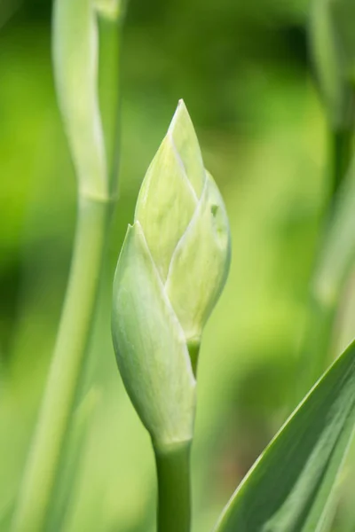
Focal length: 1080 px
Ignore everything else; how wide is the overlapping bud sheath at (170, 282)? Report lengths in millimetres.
24
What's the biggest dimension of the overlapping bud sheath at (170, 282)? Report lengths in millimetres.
74
